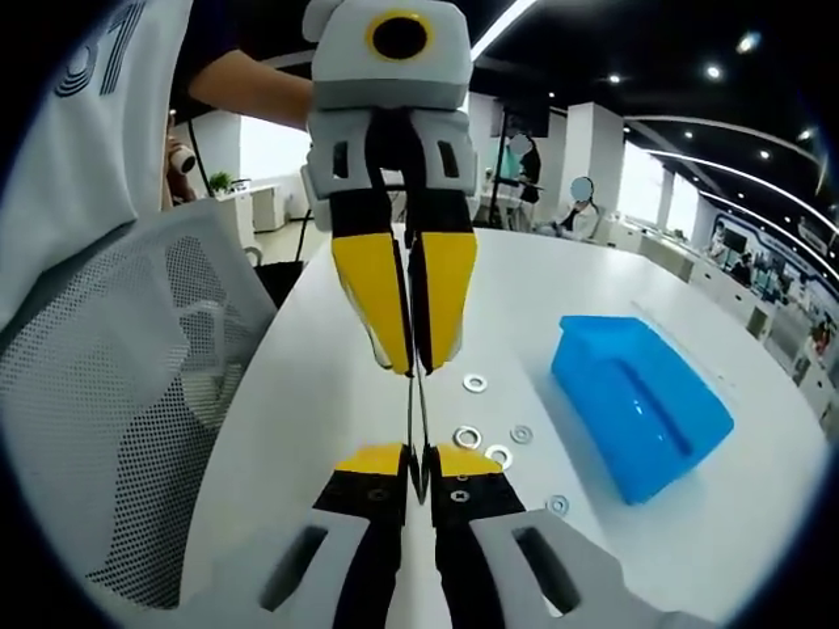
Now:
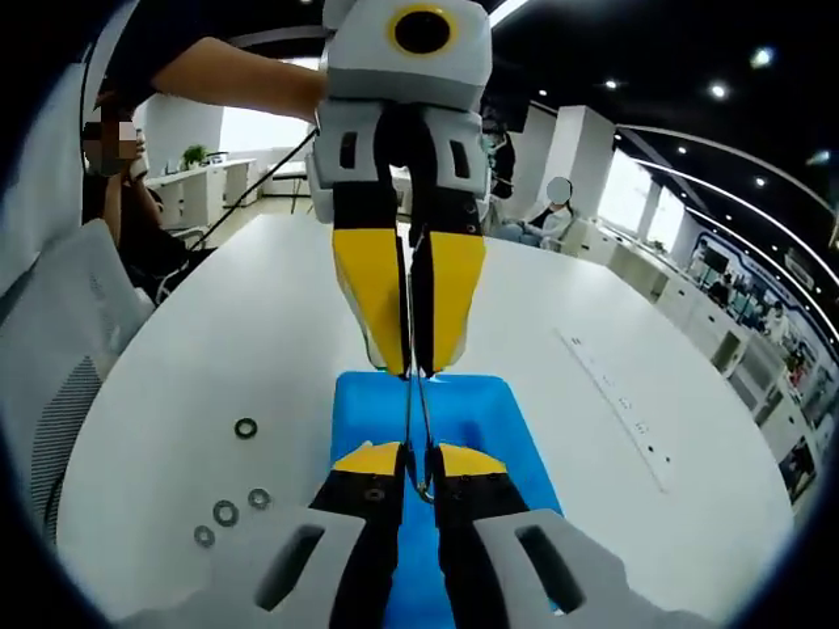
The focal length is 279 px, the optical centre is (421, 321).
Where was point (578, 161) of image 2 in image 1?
[594, 158]
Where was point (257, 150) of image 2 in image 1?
[279, 175]
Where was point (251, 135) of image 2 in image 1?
[271, 161]
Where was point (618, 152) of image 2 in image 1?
[628, 145]
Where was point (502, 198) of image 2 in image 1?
[531, 202]
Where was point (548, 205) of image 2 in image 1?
[574, 204]
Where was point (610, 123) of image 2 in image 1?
[618, 117]
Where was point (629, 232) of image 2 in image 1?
[650, 224]
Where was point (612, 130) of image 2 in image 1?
[621, 123]
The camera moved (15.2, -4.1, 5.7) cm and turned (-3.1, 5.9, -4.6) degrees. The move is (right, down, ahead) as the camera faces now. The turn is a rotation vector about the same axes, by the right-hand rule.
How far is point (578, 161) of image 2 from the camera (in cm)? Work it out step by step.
Same point in image 1: (594, 158)
Lens distortion: too large to triangulate
Depth ≈ 304.3 cm
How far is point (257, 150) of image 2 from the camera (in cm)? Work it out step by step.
Same point in image 1: (279, 175)
Lens distortion: too large to triangulate
Depth ≈ 325.3 cm
